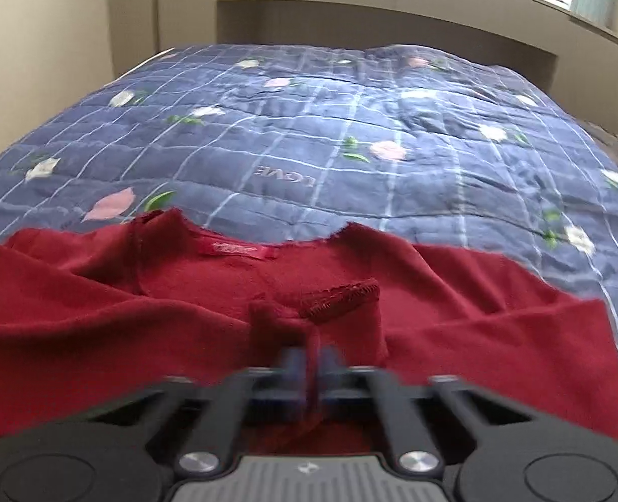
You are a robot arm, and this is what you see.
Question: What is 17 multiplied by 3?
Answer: 51

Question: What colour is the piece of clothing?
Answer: Dark red

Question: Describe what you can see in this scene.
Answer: A dark red garment is spread out on a blue quilted cover printed with flowers, leaves and pale lines. Part of the garment is folded up near the middle, in front of the neckline. A blurry black and grey gripper shows along the bottom edge, and there are pale beige surfaces in the background.

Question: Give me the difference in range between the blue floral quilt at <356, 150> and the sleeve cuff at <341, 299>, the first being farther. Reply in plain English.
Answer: The gap is 10.2 inches.

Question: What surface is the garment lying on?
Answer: A quilted, flower-patterned bed cover

